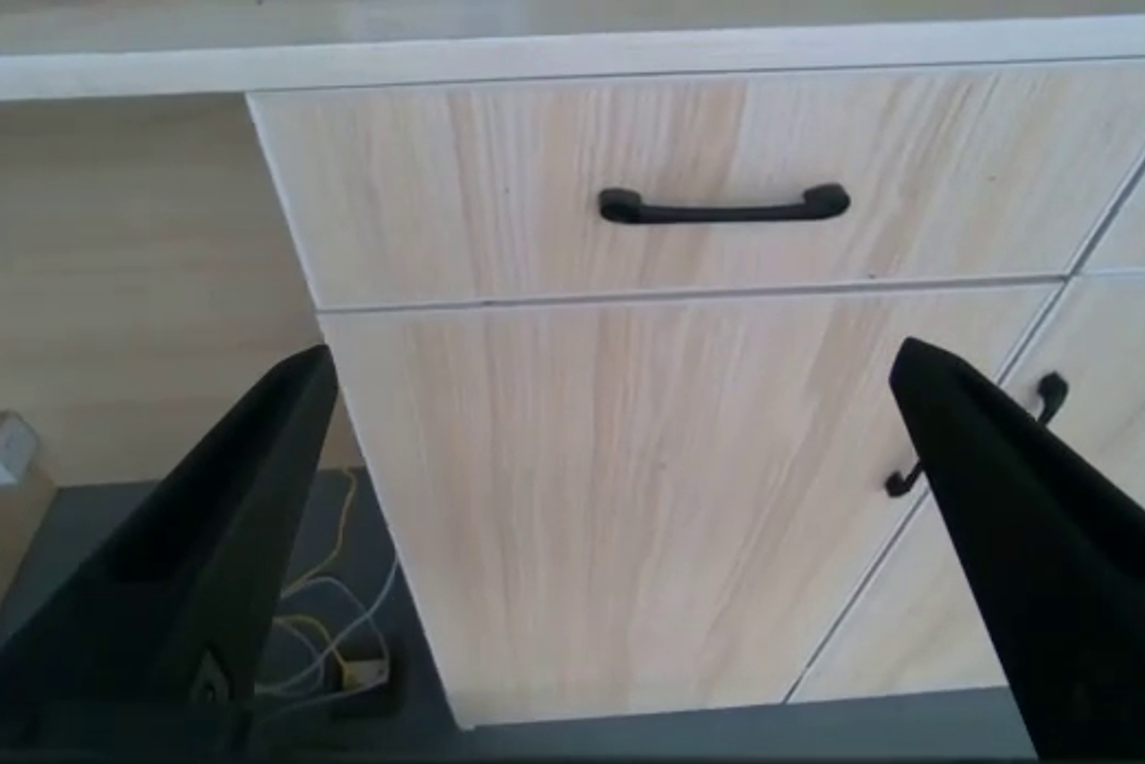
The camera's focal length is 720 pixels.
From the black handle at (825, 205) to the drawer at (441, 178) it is 7.9 inches.
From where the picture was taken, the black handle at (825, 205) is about 15.1 inches away.
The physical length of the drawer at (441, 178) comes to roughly 18.3 inches.
